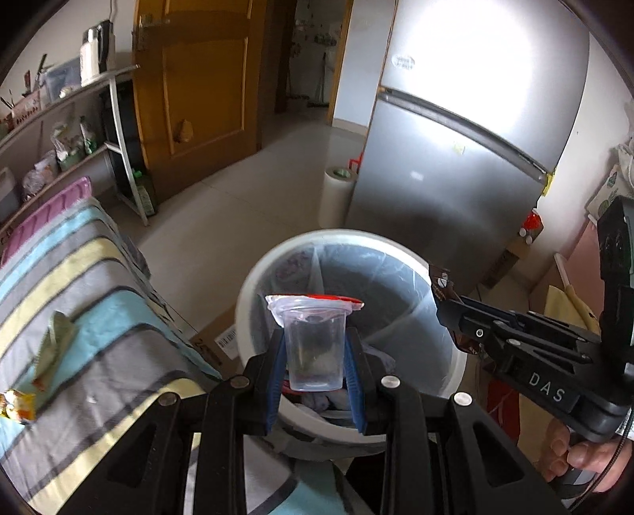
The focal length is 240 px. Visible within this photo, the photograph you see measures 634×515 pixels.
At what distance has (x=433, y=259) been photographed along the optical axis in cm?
67.5

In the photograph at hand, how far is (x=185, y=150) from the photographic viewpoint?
1.00 meters

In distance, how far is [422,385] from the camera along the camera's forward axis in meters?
0.24

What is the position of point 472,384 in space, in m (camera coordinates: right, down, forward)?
(0.544, 0.382, 0.641)

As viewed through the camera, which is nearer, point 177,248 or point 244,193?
point 177,248

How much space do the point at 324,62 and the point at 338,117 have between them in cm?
146.7

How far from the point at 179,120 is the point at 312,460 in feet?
4.28

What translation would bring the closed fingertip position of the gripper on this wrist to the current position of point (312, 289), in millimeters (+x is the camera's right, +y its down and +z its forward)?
(-2, -10, 216)

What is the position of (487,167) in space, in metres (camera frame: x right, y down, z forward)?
(0.408, -0.246, 0.425)

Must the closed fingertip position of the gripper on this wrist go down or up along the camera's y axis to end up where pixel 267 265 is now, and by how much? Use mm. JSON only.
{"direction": "up", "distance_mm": 42}

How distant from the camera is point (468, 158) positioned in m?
0.44

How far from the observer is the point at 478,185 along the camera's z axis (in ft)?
1.53

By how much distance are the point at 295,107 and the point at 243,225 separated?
240.4 cm

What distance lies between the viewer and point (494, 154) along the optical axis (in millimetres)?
395

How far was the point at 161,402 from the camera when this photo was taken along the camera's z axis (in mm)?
62

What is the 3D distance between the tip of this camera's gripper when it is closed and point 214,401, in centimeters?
7.1

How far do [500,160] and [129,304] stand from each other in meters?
0.69

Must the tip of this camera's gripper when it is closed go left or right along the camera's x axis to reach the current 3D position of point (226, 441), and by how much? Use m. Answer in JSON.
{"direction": "left", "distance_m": 0.023}

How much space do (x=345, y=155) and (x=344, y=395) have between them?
1.74 meters

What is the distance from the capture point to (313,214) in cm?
111.7

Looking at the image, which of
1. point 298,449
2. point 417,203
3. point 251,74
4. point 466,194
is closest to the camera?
point 298,449

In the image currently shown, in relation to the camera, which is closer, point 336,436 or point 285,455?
point 336,436

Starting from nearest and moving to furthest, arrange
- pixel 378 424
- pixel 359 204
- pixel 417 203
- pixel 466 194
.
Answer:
pixel 378 424 → pixel 466 194 → pixel 417 203 → pixel 359 204

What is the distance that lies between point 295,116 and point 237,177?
1605mm

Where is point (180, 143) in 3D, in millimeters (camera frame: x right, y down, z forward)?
(-658, -640, 958)

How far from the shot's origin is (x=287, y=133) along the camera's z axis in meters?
1.87
